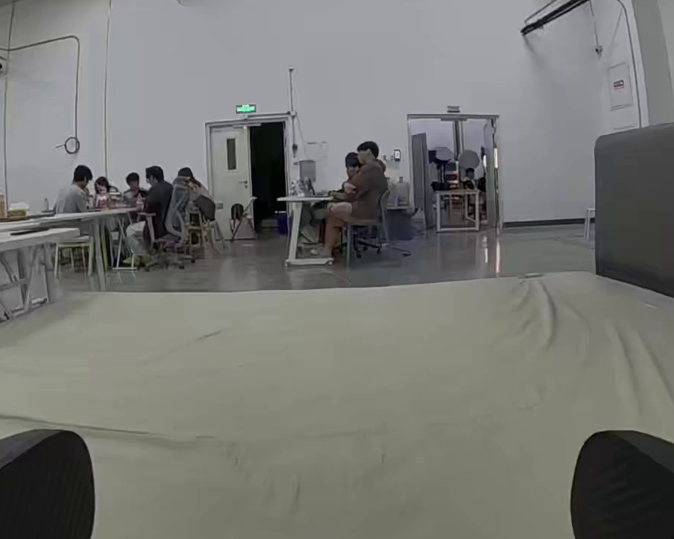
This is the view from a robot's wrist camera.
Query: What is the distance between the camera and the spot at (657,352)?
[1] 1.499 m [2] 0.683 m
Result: 2
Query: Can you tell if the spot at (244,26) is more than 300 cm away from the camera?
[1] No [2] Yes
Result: 2
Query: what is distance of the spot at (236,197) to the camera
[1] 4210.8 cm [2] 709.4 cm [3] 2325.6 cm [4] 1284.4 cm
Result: 2
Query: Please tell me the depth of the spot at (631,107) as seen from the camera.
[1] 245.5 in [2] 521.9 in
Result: 1
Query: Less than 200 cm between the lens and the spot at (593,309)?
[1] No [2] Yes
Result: 2
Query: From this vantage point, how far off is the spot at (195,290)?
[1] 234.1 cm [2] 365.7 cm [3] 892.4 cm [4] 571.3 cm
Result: 2
